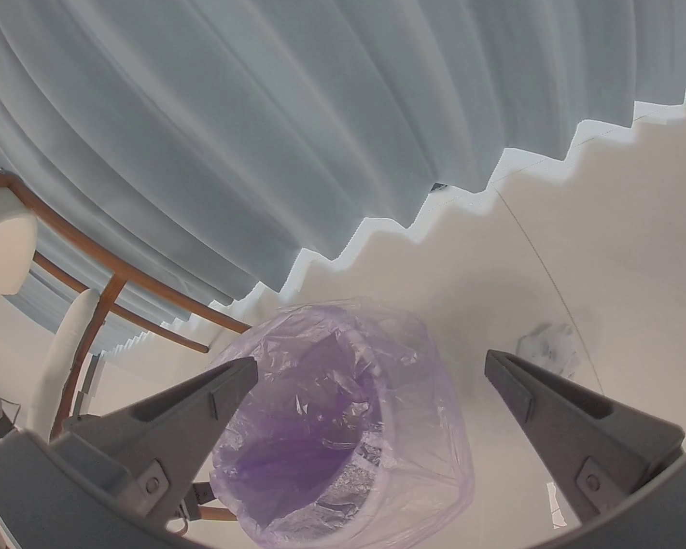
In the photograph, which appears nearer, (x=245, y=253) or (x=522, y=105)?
(x=522, y=105)

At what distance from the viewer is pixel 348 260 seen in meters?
0.63

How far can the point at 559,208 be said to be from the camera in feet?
1.17

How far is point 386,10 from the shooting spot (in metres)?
0.22

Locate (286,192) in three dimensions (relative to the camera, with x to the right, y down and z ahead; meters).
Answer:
(-0.116, -0.161, 0.480)

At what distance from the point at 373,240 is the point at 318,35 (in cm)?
44.7

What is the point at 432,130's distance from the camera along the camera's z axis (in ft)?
1.26

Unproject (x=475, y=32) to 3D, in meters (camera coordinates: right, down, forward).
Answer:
(0.196, -0.367, 0.240)

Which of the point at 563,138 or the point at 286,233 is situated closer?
the point at 563,138

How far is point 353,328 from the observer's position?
0.21m

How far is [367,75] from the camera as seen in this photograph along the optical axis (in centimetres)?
31.9

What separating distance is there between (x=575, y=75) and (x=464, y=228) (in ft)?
1.20

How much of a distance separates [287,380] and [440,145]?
0.45 meters

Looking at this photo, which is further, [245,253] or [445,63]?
[245,253]

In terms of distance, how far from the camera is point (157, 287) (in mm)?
427

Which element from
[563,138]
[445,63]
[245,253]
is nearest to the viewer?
[445,63]

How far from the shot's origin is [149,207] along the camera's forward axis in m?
0.53

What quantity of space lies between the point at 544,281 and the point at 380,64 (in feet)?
1.46

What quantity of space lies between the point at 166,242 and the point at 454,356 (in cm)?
71.1

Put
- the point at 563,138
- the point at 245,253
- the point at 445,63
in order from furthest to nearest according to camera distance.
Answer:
the point at 245,253
the point at 563,138
the point at 445,63

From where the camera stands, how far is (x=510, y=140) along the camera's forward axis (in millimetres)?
424

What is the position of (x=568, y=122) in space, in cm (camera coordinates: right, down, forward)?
(40.8, -26.4, 29.1)

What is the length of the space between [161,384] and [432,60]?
1.38 meters
